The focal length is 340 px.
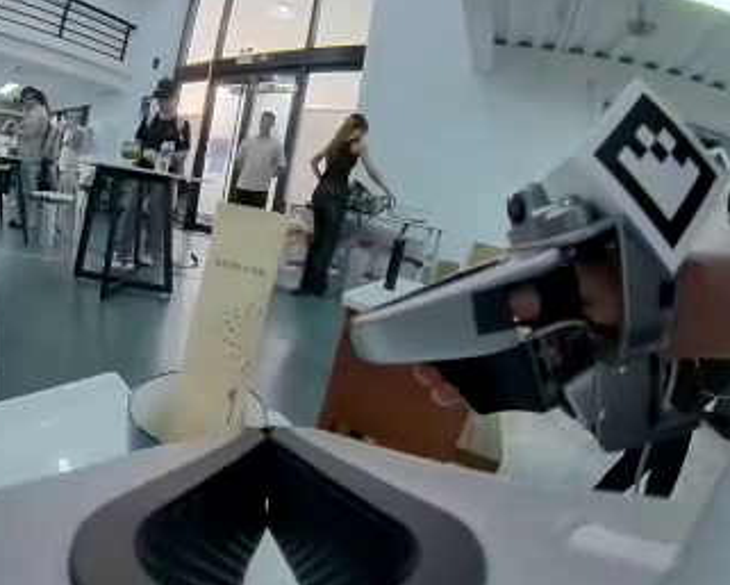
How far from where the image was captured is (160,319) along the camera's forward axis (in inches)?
60.09

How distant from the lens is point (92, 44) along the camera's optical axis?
3581mm

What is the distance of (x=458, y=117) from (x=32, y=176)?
4.050 meters

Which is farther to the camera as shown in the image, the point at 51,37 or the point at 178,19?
the point at 178,19

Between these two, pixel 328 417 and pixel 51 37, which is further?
pixel 51 37

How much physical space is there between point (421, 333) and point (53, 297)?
1.963 meters

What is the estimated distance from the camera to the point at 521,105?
9.657 ft

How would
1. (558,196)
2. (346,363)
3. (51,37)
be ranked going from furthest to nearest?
(51,37)
(346,363)
(558,196)

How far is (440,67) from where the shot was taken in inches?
121.35

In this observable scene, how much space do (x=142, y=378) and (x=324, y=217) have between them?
2.218 m

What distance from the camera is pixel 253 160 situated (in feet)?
10.914

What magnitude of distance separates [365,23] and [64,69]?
15.030 ft

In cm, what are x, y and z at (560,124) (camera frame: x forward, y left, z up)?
(286.9, -183.4, 144.8)

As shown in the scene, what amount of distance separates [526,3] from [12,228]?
190.36 inches

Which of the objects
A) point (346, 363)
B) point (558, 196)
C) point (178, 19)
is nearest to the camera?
point (558, 196)

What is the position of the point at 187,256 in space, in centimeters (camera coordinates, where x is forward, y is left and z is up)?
(291.6, 164.9, 33.2)

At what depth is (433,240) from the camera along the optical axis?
3042 millimetres

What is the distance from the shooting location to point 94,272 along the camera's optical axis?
1680 millimetres

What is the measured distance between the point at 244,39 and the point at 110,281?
4329 mm

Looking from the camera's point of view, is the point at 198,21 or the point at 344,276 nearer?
the point at 344,276

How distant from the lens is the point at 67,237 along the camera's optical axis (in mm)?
2351

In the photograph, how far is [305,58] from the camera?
3.717 m

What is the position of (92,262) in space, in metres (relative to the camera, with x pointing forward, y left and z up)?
(1.874, 1.855, 0.178)
